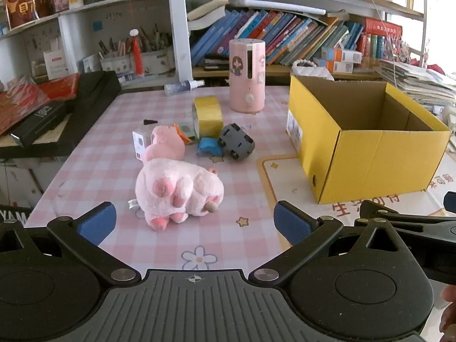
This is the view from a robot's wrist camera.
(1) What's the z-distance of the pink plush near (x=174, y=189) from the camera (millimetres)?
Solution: 265mm
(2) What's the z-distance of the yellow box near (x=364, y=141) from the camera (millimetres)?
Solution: 247mm
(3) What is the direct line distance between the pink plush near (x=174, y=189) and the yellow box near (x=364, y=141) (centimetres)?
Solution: 23.6cm
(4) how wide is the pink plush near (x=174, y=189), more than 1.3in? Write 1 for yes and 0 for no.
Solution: 1
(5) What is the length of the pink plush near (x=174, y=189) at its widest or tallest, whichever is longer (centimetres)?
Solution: 10.2cm
